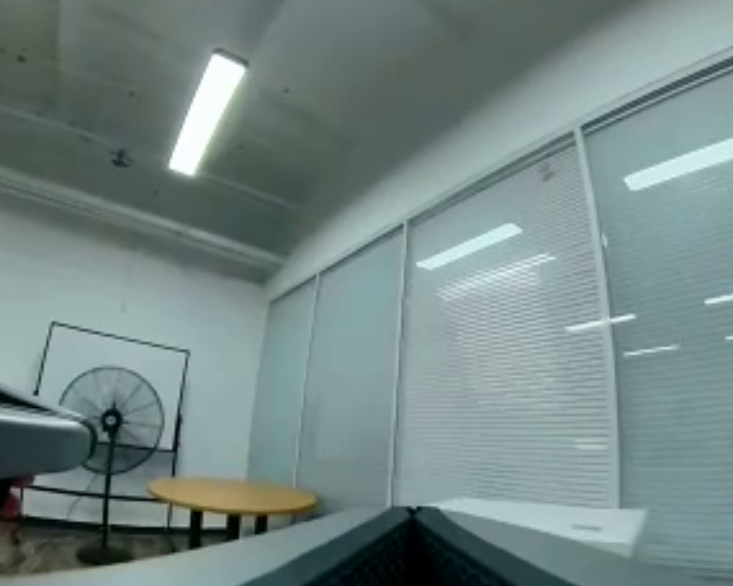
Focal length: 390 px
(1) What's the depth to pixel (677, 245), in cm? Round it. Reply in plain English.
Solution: Seen from the camera, pixel (677, 245) lies at a depth of 95 cm.
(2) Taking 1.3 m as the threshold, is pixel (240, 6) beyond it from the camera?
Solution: Yes.
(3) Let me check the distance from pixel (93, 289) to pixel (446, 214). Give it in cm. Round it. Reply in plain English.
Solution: The direct distance between pixel (93, 289) and pixel (446, 214) works out to 313 cm.
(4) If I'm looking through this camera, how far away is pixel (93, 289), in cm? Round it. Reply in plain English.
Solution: The distance between the lens and pixel (93, 289) is 317 cm.
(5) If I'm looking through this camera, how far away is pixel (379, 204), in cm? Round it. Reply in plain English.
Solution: From the viewpoint of this photo, pixel (379, 204) is 256 cm away.
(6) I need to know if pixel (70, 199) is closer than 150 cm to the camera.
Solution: No.
